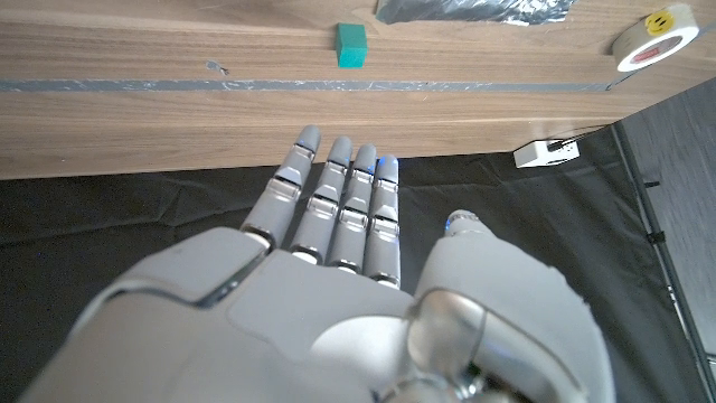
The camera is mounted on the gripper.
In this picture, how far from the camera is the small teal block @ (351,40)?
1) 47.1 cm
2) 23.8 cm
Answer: 2)
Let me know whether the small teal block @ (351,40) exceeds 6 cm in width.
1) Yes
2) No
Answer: 2)
